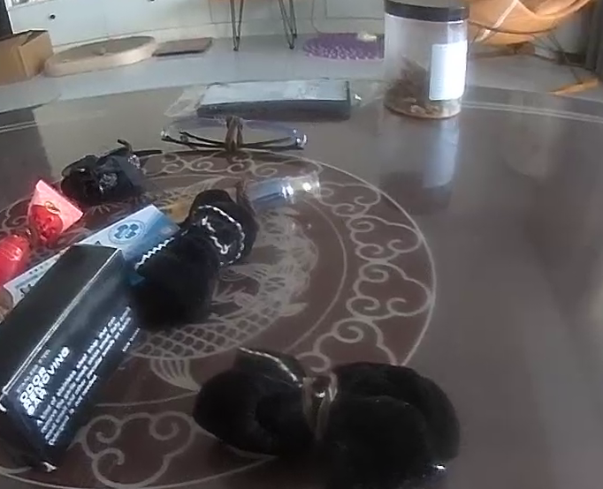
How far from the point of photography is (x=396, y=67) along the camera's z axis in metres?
0.54

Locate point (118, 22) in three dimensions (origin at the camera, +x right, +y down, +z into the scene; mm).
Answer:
(-994, -1300, 2798)

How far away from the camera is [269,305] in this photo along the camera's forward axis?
0.32 m

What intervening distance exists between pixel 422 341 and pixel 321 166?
21.2 centimetres

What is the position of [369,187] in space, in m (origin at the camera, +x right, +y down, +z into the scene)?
(0.053, -0.046, 0.430)

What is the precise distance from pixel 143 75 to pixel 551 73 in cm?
187.6

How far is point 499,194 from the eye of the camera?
42.4 cm

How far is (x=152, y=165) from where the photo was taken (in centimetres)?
48.2

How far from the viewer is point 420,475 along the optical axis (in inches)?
7.95

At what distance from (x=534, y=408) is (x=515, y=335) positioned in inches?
2.06

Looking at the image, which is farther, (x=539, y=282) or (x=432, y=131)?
(x=432, y=131)

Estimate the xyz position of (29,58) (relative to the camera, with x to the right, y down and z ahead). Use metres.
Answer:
(-1.453, -1.089, 2.625)

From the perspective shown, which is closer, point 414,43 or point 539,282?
point 539,282

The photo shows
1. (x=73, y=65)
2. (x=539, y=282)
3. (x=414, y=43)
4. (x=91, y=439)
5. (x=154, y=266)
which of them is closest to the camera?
(x=91, y=439)

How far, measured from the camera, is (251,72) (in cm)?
228.7

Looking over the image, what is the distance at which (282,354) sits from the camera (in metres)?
0.29

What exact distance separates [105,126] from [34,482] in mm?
435

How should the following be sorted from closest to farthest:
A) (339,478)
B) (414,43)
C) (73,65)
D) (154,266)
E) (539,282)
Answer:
(339,478), (154,266), (539,282), (414,43), (73,65)

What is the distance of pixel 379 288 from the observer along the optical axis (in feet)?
1.09

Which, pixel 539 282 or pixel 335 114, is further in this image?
pixel 335 114

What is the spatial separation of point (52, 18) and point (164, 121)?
284.3cm

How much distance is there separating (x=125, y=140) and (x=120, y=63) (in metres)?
2.32

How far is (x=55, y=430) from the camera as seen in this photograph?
230 mm
